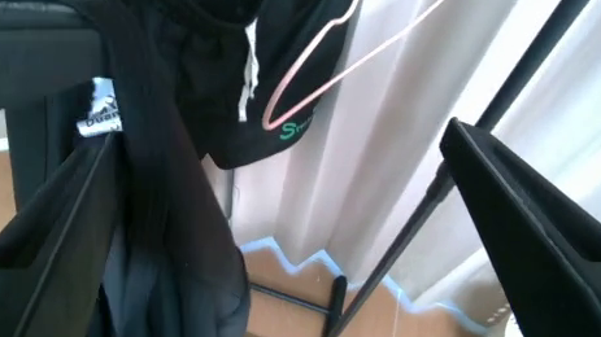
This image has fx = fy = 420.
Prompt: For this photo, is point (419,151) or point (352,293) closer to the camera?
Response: point (419,151)

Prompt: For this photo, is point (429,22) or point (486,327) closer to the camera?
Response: point (429,22)

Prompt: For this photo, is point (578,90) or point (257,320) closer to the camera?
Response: point (578,90)

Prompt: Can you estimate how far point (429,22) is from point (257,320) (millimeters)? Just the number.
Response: 909

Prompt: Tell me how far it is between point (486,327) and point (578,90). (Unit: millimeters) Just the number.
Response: 845

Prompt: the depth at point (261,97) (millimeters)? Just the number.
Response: 635

